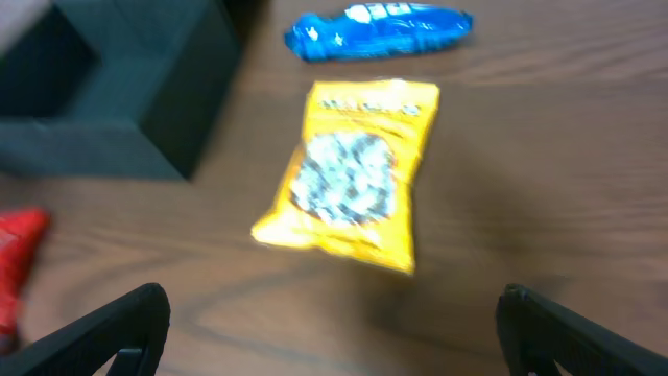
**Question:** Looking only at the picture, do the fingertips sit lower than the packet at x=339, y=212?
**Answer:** Yes.

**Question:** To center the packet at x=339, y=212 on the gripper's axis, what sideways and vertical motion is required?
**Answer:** Right 0.005 m / down 0.043 m.

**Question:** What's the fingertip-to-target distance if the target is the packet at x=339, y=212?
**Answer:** 0.142 m.

